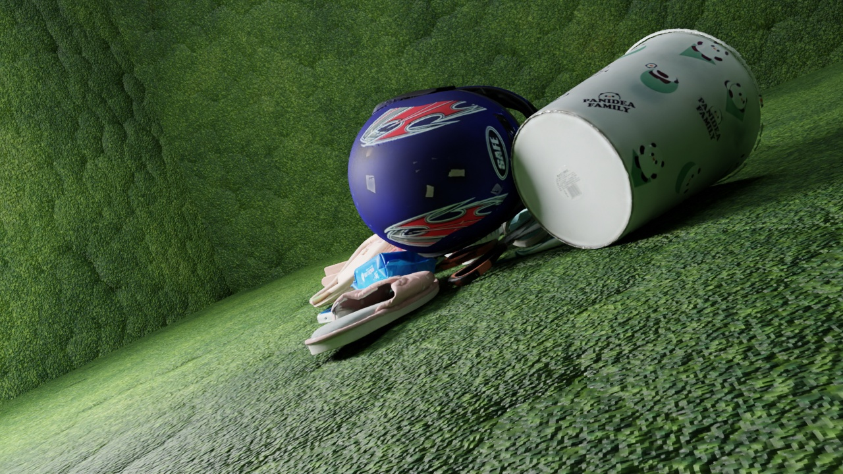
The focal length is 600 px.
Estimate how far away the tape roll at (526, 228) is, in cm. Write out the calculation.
Edges: (501, 241), (535, 217)
True size: about 6.8 cm
Size in pixels = sqrt((535 - 501)^2 + (241 - 217)^2) = 42 px
Depth = focal length * true size / size in pixels = 600 * 6.8 / 42 = 97.1 cm
